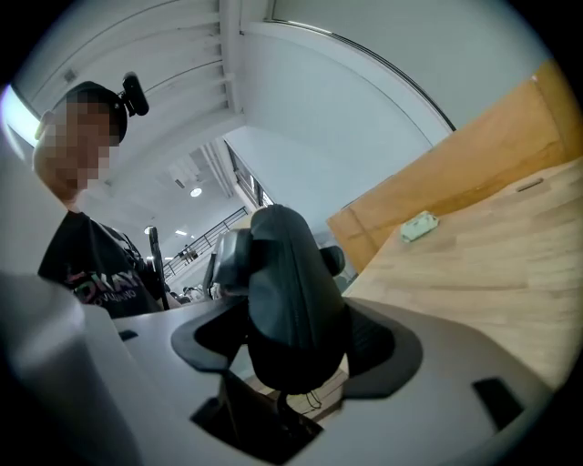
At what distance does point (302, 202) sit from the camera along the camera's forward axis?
1.688 m

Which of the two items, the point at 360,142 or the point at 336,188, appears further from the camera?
the point at 336,188

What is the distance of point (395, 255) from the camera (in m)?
0.497

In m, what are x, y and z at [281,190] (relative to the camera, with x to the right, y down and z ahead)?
(-0.152, -0.595, 2.009)

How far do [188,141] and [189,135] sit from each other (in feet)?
0.263

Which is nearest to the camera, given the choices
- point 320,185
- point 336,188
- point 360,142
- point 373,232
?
point 360,142

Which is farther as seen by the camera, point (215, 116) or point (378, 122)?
point (215, 116)

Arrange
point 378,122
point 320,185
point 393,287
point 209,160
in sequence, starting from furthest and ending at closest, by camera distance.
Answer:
point 209,160
point 320,185
point 378,122
point 393,287

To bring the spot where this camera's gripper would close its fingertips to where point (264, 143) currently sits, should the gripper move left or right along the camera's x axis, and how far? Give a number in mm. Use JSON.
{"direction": "left", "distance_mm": 320}

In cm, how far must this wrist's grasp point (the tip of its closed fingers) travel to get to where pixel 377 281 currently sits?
50.2

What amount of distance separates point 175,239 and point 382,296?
6628 millimetres

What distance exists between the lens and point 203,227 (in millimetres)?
5154

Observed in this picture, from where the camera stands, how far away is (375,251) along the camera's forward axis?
0.962 metres

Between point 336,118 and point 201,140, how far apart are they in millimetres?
1576

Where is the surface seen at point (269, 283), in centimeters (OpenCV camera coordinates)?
(-1.5, 3.6, 8.8)

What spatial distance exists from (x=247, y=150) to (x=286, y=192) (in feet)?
3.552

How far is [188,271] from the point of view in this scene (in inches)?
175.51

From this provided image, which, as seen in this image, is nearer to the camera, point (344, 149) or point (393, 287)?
point (393, 287)

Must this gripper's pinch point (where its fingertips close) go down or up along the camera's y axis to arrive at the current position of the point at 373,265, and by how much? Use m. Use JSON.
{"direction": "down", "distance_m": 0.109}

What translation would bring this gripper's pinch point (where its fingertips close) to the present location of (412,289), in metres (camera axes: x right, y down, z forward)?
(0.357, 0.120, 0.195)

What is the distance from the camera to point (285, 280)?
0.283 ft

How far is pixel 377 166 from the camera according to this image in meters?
0.676

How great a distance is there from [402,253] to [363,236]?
1.795ft

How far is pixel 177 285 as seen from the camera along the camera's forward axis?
12.939 feet

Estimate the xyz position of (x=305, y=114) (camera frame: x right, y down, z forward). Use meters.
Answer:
(0.105, -0.843, 0.818)

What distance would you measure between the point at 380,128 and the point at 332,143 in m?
0.352

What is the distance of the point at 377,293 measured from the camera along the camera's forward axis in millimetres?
401
